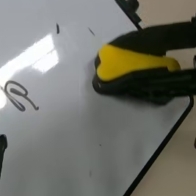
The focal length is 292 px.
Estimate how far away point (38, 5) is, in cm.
21.7
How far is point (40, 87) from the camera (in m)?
0.199
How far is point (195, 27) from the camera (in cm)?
20.3
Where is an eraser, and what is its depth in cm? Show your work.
Position in the image: (133, 64)
Edges: (99, 62), (178, 62)
Size in pixels = 178 - 99 = 79 px
True size ≈ 5.9 cm
Distance from the camera = focal length * true size / size in pixels = 292 * 5.9 / 79 = 21.8 cm
